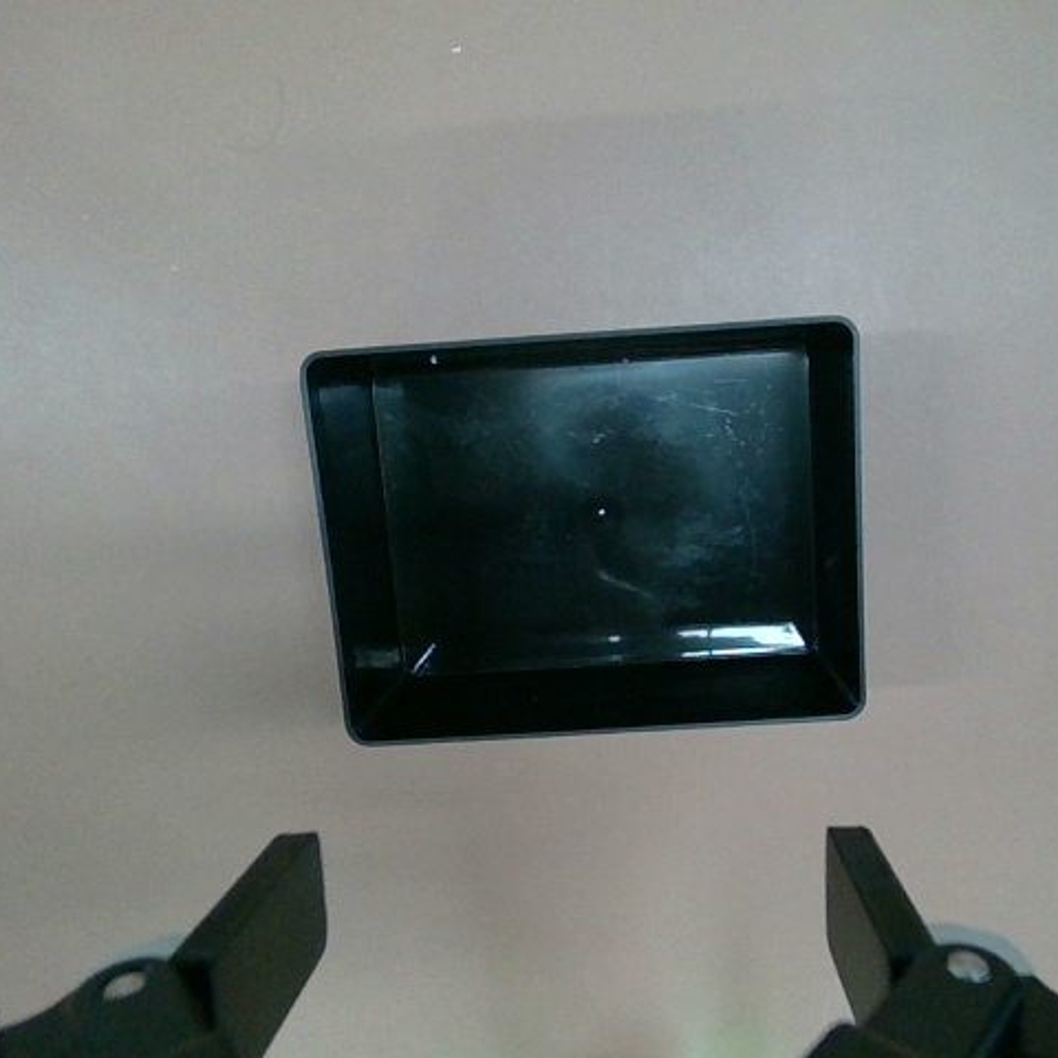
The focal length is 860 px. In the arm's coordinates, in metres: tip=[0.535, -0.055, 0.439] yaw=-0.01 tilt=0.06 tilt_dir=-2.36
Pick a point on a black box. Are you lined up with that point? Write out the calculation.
Black box: at (580, 710)
Spot straight below the gripper: (638, 519)
Gap right in the picture: about -0.035 m
Gap up in the picture: about -0.110 m
Picture right, in the arm's axes = (cos(yaw), sin(yaw)) = (cos(-0.01), sin(-0.01)) = (1.000, -0.010)
Picture up, in the arm's axes = (-sin(yaw), cos(yaw)) = (0.010, 1.000)
Move = gap right * picture right + gap up * picture up = -0.035 * (1.000, -0.010) + (-0.110) * (0.010, 1.000) = (-0.036, -0.110) m
Goal = tip + move = (0.535, -0.055) + (-0.036, -0.110) = (0.499, -0.165) m
Length of the move = sqrt((-0.036)^2 + (-0.110)^2) = 0.116 m
Lined up (within 0.02 m)? 0.116 >= 0.02, so no
